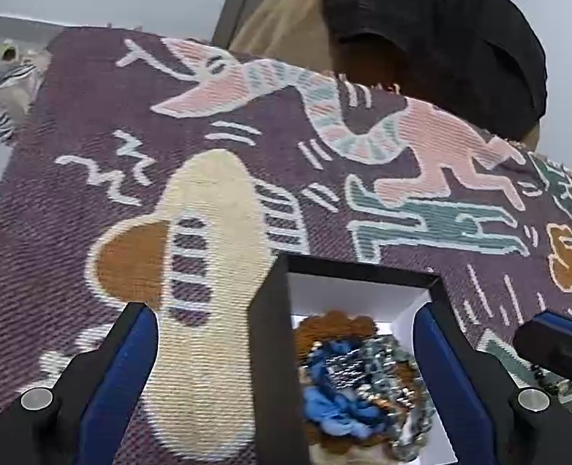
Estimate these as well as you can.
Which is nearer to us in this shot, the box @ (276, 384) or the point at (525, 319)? the box @ (276, 384)
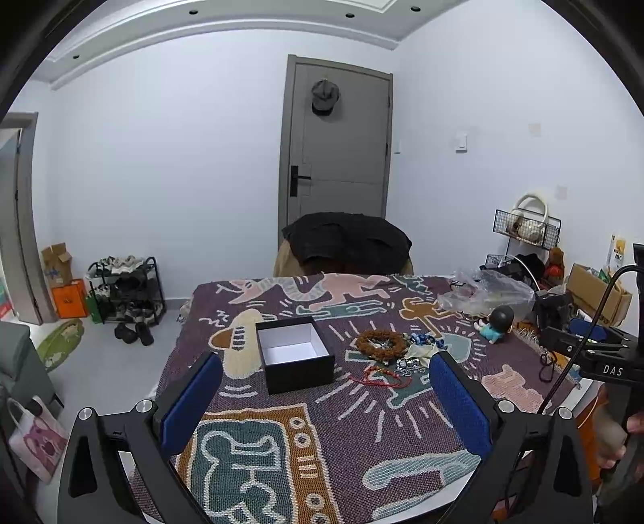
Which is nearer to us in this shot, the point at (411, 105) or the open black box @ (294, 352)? the open black box @ (294, 352)
